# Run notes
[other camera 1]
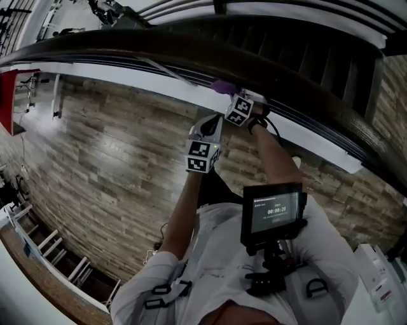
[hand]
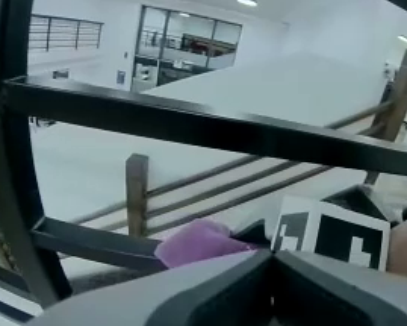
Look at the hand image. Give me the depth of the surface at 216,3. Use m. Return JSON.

{"result_m": 5.75}

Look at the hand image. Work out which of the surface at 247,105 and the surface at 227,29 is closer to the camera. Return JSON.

{"result": "surface at 247,105"}

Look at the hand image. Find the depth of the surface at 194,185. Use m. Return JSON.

{"result_m": 1.92}

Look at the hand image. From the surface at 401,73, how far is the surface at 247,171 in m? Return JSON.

{"result_m": 1.51}

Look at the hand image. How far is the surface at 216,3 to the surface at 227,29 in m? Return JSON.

{"result_m": 0.88}

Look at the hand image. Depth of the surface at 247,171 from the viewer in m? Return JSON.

{"result_m": 1.82}

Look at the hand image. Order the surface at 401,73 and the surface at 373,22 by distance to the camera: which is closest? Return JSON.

{"result": "surface at 401,73"}

